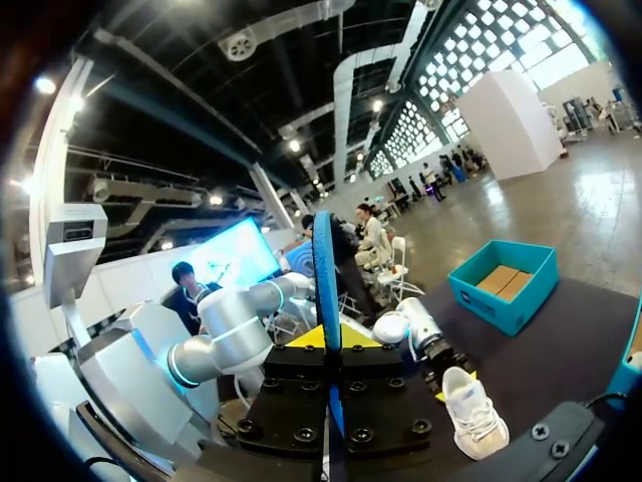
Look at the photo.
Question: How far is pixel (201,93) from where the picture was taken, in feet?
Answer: ~8.7ft

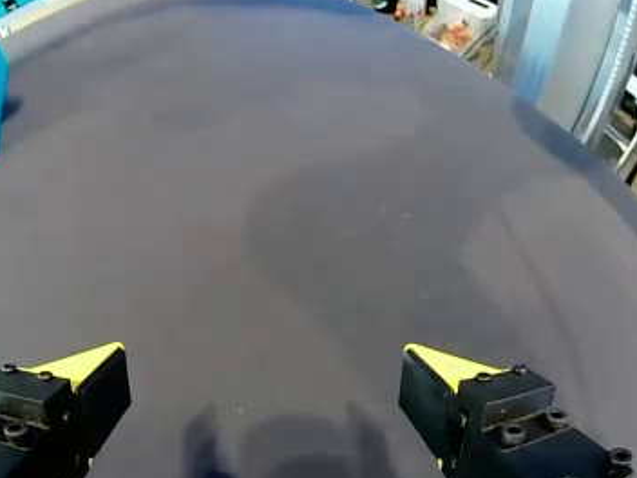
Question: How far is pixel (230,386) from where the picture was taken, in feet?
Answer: ~0.8ft

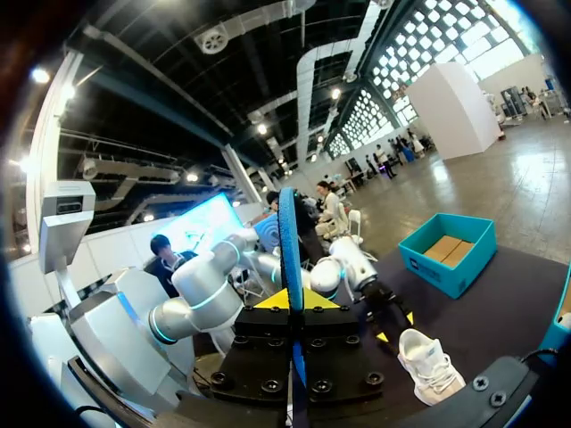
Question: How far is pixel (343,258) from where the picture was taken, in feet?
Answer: ~2.0ft

